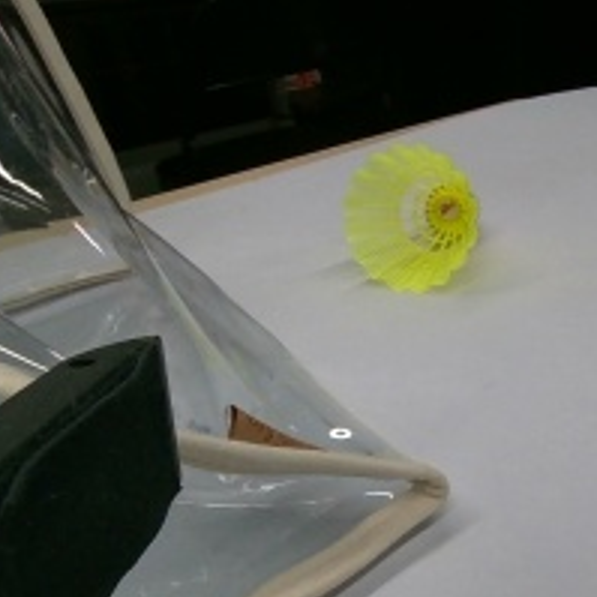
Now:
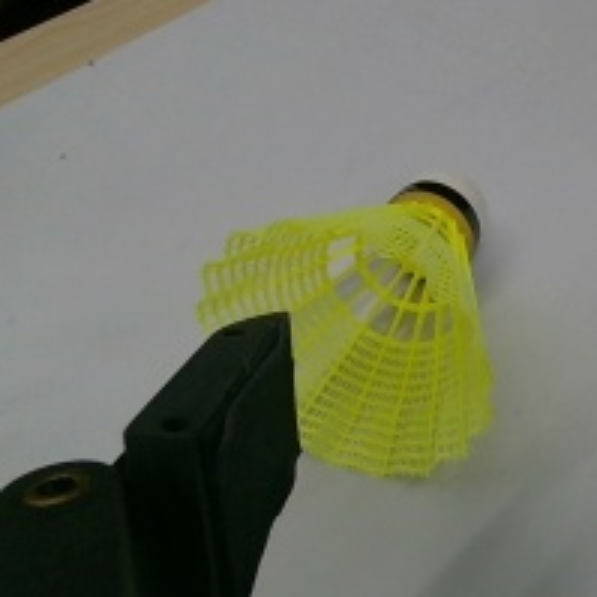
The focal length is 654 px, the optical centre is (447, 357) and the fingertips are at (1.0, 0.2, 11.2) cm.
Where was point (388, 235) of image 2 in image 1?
[425, 167]
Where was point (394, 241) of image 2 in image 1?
[426, 169]
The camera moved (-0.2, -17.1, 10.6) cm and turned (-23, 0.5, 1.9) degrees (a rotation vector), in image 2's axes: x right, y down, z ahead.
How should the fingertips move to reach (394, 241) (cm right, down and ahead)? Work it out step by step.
Same point in image 1: (426, 169)
Lens distortion: small
With the camera's turn undone = (426, 169) rotated by (23, -0.5, -1.9) degrees = (402, -172)
Parallax in y = -172 - 241 = -413 px
Pixels from centre = -172 - 357 = -529 px
Depth = (focal length * move down - pixels from centre * move ahead) / parallax = (654 * (-17.1) - (-529) * 10.6) / (-413) = (-11183.4 - (-5607.4)) / (-413) = -5576 / (-413) = 13.5 cm
Right of the camera = (x - centre x) * depth / focal length = (394 - 447) * 13.5 / 654 = -1.1 cm
Down from the camera = (y - centre y) * depth / focal length = (241 - 357) * 13.5 / 654 = -2.4 cm
From the fingertips = (right, down, depth) - fingertips = (-1.1, -2.4, 13.5) - (1.0, 0.2, 11.2) = (-2.1, -2.6, 2.3) cm
Is that point where the fingertips would close? no
